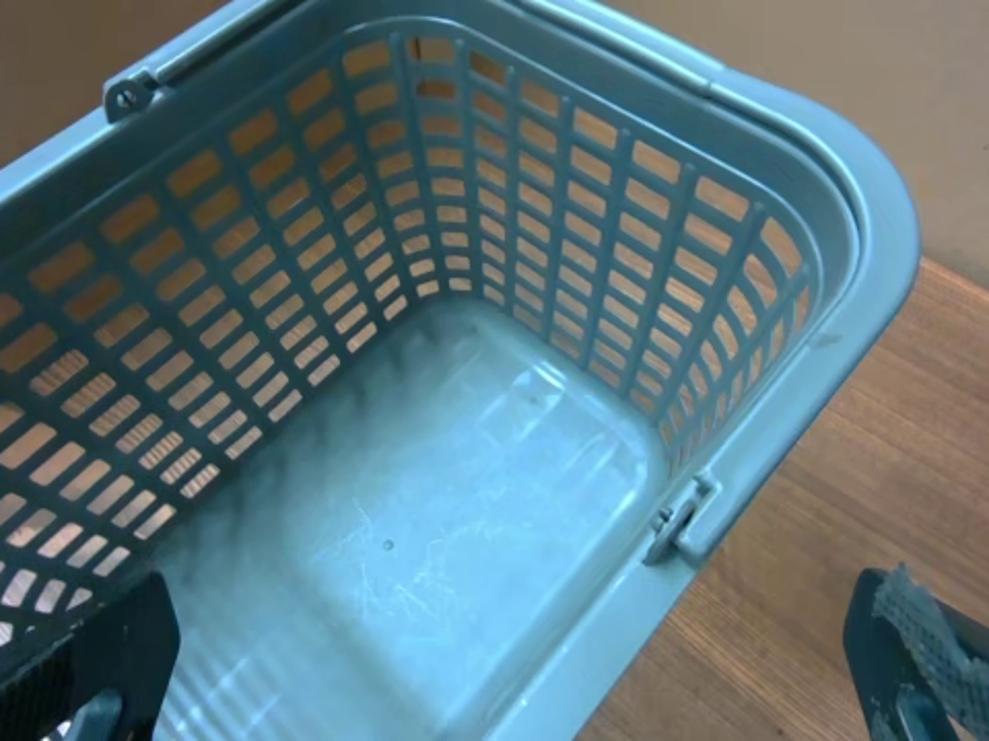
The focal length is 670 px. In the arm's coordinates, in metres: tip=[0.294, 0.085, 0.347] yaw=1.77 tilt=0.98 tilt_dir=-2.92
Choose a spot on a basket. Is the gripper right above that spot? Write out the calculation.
Basket: pixel (378, 340)
Where the gripper would land: (523, 672)
Gap right in the image ≈ -0.113 m
Gap up in the image ≈ 0.249 m
Image right, in the arm's axes = (cos(yaw), sin(yaw)) = (cos(1.77), sin(1.77)) = (-0.198, 0.980)
Image up, in the arm's axes = (-sin(yaw), cos(yaw)) = (-0.980, -0.198)
Move = gap right · image right + gap up · image up = -0.113 · (-0.198, 0.980) + 0.249 · (-0.980, -0.198) = (-0.222, -0.160) m
Target = tip + move = (0.294, 0.085) + (-0.222, -0.160) = (0.072, -0.075) m
Length of the move = √((-0.222)² + (-0.160)²) = 0.274 m
Lined up (within 0.02 m)? 0.274 ≥ 0.02, so no
